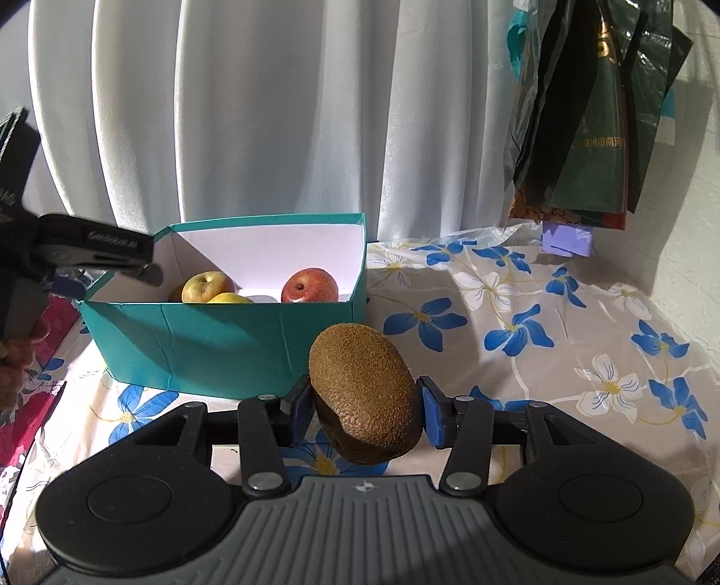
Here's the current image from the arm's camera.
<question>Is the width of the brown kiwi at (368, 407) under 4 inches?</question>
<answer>yes</answer>
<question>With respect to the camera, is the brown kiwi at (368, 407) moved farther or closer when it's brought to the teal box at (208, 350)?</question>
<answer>farther</answer>
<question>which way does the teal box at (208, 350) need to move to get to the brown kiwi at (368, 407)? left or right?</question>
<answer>right</answer>
